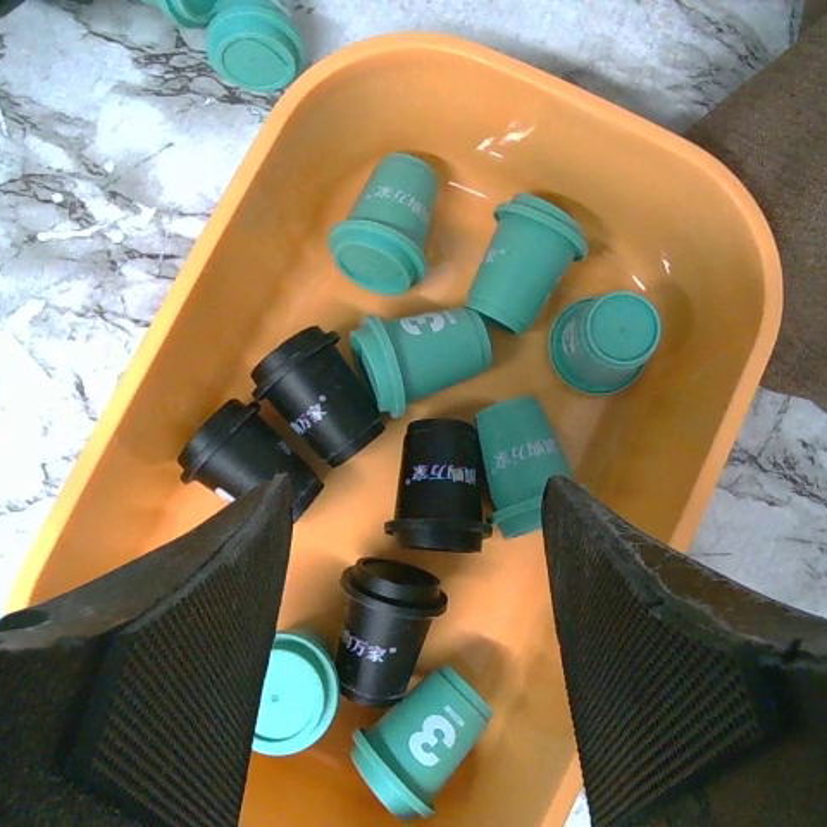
Distance from the fingertips to the basket @ (x=700, y=242): 5.5 in.
